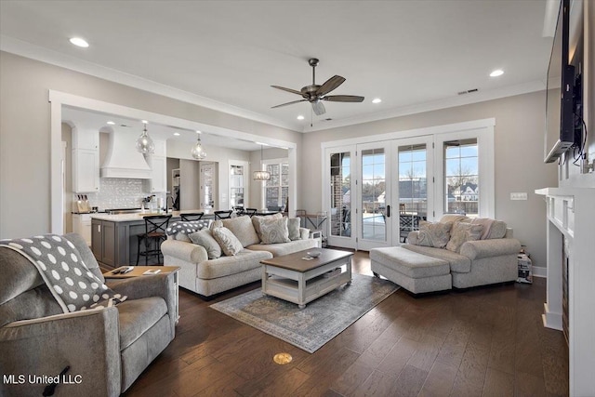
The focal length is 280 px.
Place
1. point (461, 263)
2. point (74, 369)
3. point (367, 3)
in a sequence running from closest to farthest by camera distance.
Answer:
point (74, 369)
point (367, 3)
point (461, 263)

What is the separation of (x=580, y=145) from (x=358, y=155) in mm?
4375

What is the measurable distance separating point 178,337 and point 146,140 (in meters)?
3.63

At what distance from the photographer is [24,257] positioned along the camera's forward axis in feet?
5.67

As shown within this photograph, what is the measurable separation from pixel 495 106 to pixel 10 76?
655 cm

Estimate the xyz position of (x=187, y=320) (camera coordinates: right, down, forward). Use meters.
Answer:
(-1.13, 1.25, 2.90)

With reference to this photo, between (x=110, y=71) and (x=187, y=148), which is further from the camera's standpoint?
(x=187, y=148)

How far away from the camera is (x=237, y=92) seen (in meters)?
4.68

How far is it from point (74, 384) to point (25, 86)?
10.8 ft

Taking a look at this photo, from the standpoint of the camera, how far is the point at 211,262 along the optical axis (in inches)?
136

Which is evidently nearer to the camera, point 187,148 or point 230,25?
point 230,25

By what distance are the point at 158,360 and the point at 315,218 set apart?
4992 mm

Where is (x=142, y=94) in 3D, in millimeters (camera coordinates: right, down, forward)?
(-2270, -1527, 4164)

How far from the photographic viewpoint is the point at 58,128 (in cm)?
338

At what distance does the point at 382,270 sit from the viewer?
4082mm

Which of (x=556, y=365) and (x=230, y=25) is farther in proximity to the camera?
(x=230, y=25)

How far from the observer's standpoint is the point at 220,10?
8.54 feet

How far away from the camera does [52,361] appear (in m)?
1.63

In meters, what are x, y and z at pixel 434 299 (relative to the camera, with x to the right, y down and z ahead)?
(1.66, 1.22, 3.43)

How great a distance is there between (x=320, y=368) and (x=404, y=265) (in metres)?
1.91

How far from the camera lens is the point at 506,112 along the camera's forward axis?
15.0ft

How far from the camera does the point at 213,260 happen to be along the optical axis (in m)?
3.53

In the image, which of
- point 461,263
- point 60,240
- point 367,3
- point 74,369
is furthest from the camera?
point 461,263
